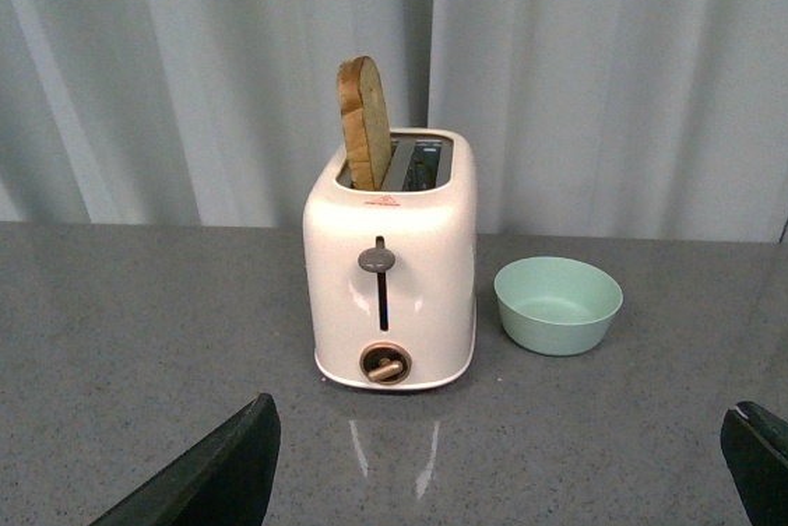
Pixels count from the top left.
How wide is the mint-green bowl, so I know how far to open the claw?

4.5 inches

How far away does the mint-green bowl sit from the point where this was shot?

22.8 inches

